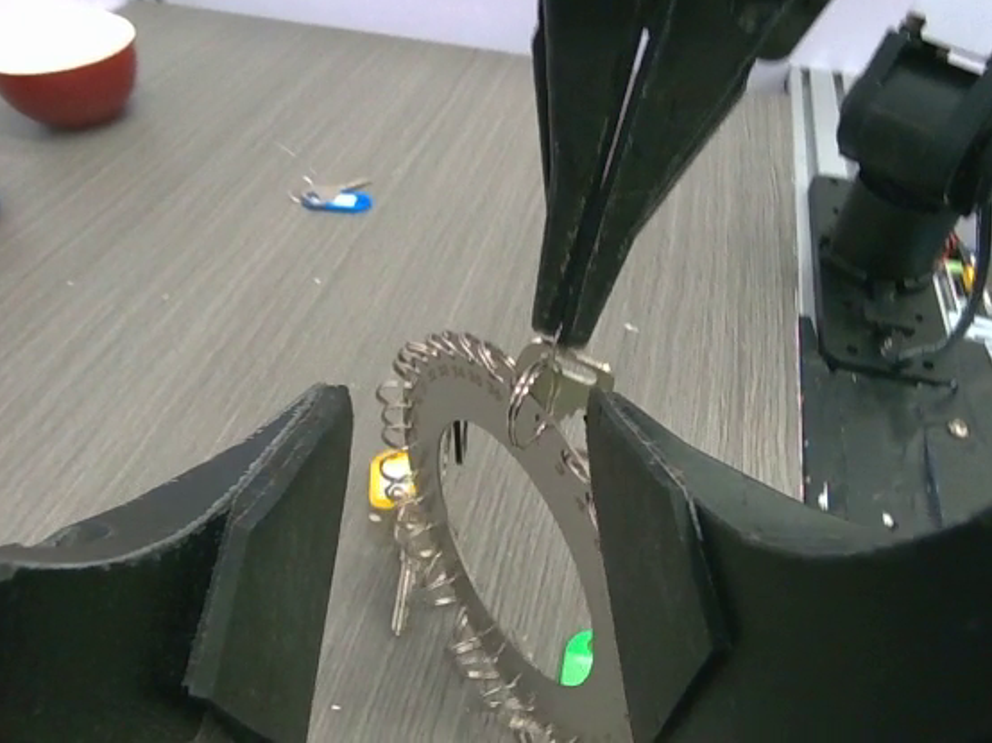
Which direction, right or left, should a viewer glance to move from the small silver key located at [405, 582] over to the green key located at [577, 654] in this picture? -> Right
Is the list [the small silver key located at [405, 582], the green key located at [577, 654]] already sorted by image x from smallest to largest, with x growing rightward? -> Yes
